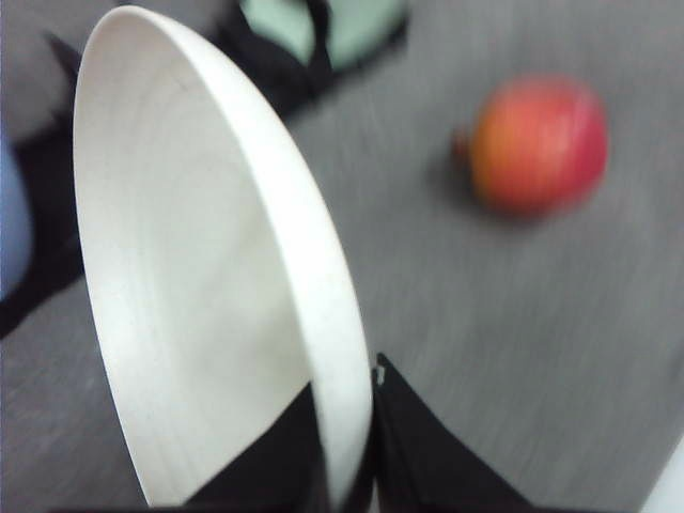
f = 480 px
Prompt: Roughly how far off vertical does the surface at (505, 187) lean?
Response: 11 deg.

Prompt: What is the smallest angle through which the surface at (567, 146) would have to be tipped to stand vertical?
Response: 52 deg.

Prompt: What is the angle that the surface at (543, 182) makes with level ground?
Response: 69 deg.

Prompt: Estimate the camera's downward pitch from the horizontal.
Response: 60 deg.

